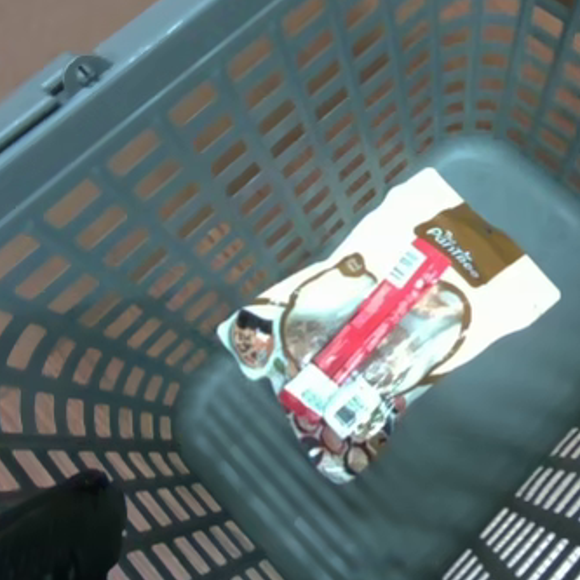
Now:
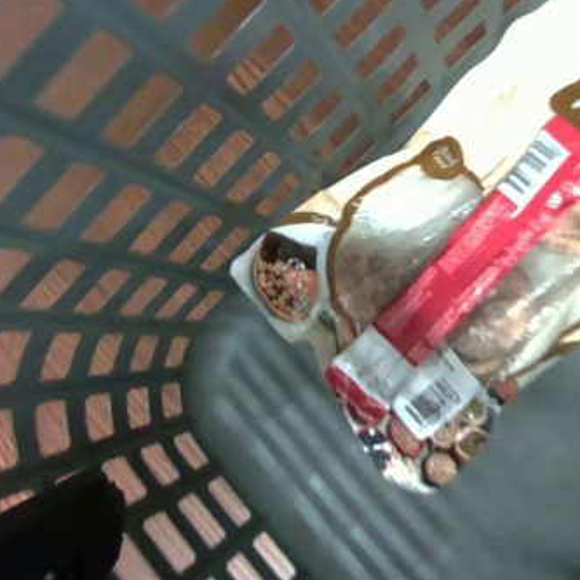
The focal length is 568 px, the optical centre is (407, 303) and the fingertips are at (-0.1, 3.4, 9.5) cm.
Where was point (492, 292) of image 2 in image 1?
[385, 340]
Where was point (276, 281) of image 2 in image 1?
[245, 340]
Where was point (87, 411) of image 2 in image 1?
[98, 425]
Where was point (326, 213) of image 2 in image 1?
[278, 298]
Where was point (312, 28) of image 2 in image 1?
[282, 185]
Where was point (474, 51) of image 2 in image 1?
[369, 204]
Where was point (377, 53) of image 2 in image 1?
[313, 201]
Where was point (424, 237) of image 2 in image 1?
[342, 310]
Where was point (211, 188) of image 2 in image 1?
[216, 273]
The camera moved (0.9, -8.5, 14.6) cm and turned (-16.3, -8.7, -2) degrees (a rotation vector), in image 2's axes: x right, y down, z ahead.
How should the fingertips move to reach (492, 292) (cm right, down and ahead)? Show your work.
Match in image 1: (385, 340)
Lens distortion: small
Corrected for the turn = (385, 340) rotated by (16.3, 8.7, 2) degrees = (474, 177)
Shift in y = 177 - 292 = -115 px
Pixels from centre = 177 - 303 = -126 px
Depth = (focal length × move down - pixels from centre × move ahead) / shift = (568 × (-8.5) - (-126) × 14.6) / (-115) = (-4828 - (-1839.6)) / (-115) = -2988.4 / (-115) = 26.0 cm
Right of the camera = (x - centre x) × depth / focal length = (492 - 407) × 26.0 / 568 = 3.9 cm
Down from the camera = (y - centre y) × depth / focal length = (292 - 303) × 26.0 / 568 = -0.5 cm
From the fingertips = (right, down, depth) - fingertips = (3.9, -0.5, 26.0) - (-0.1, 3.4, 9.5) = (4.0, -3.9, 16.5) cm
Would the fingertips close on that exact spot? no
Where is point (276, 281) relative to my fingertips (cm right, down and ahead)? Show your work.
Match in image 1: (245, 340)
Lens distortion: small
Corrected for the turn = (245, 340) rotated by (16.3, 8.7, 2) degrees = (335, 173)
Shift in y = 173 - 281 = -108 px
Pixels from centre = 173 - 303 = -130 px
Depth = (focal length × move down - pixels from centre × move ahead) / shift = (568 × (-8.5) - (-130) × 14.6) / (-108) = (-4828 - (-1898)) / (-108) = -2930 / (-108) = 27.1 cm
Right of the camera = (x - centre x) × depth / focal length = (276 - 407) × 27.1 / 568 = -6.3 cm
Down from the camera = (y - centre y) × depth / focal length = (281 - 303) × 27.1 / 568 = -1.0 cm
From the fingertips = (right, down, depth) - fingertips = (-6.3, -1.0, 27.1) - (-0.1, 3.4, 9.5) = (-6.2, -4.4, 17.6) cm
Would the fingertips close on that exact spot? no
